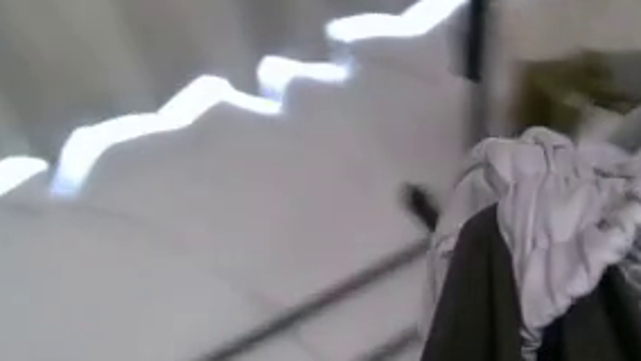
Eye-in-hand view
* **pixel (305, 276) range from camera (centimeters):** 130.8
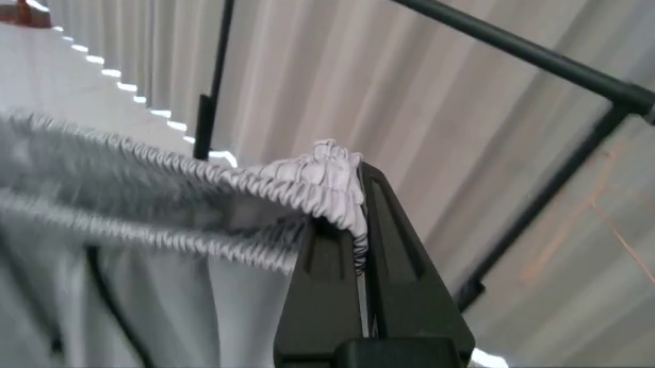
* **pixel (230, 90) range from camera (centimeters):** 169.0
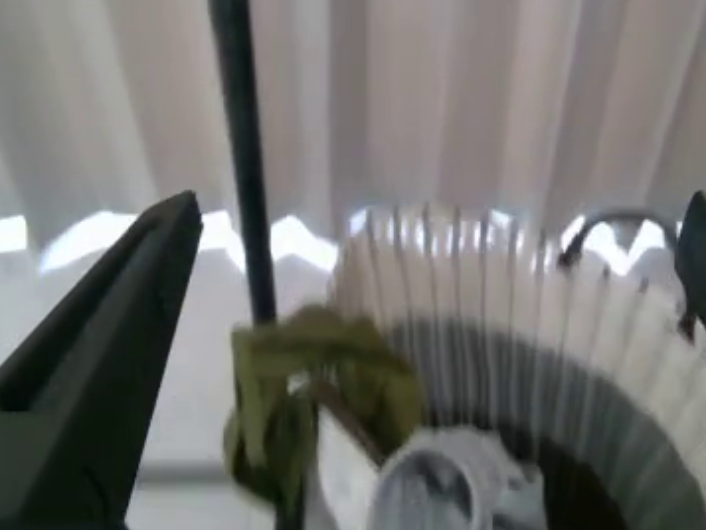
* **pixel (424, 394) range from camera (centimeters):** 85.5
